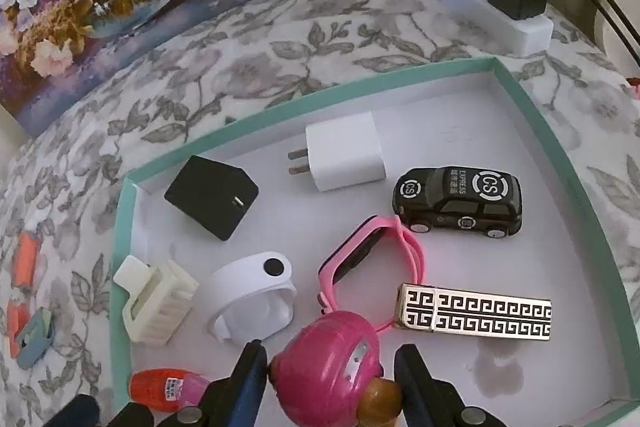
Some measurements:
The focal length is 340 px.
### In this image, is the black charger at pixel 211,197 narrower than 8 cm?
Yes

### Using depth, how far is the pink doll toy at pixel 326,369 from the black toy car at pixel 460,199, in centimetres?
Around 11.1 cm, point to point.

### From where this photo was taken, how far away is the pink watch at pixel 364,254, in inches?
The camera is 7.0 in from the pink watch at pixel 364,254.

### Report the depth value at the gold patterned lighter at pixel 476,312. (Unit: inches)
5.5 in, roughly.

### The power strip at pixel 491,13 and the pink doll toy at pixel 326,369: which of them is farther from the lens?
the power strip

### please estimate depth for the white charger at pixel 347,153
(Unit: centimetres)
18.2 cm.

